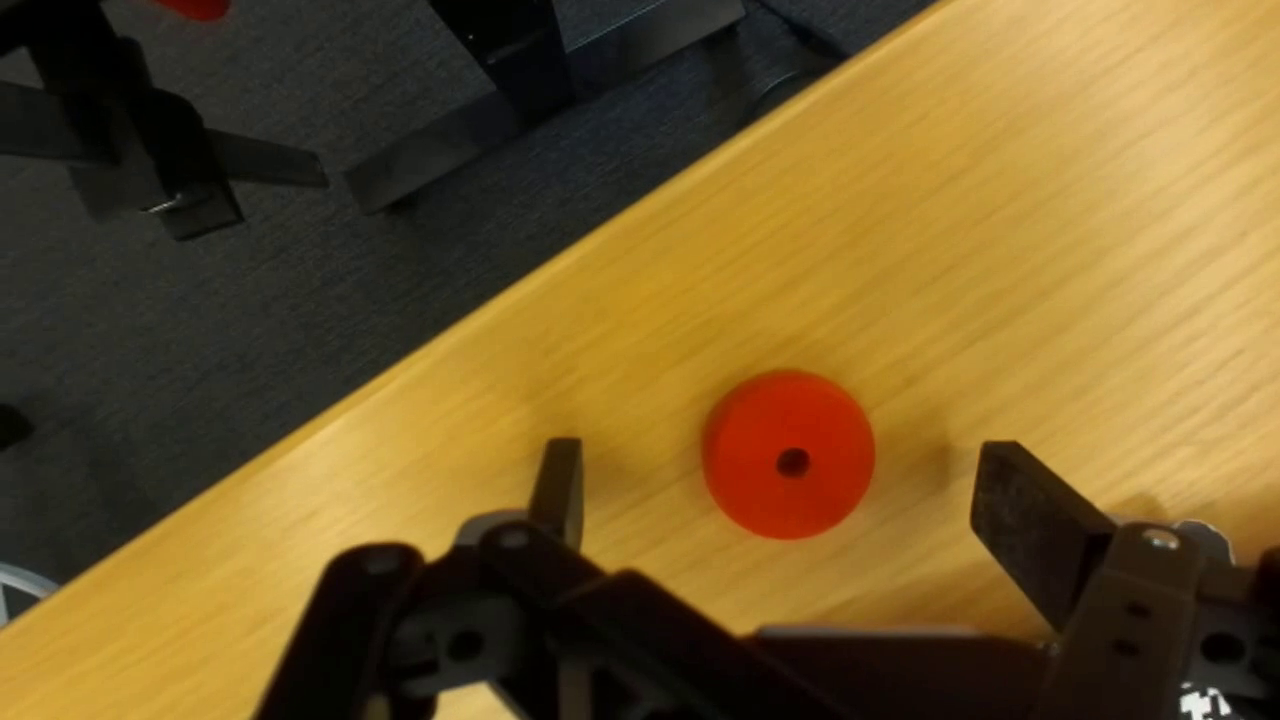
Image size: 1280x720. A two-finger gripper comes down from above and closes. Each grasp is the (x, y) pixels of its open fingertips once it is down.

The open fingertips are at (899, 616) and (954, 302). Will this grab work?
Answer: No

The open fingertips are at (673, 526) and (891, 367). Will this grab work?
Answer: Yes

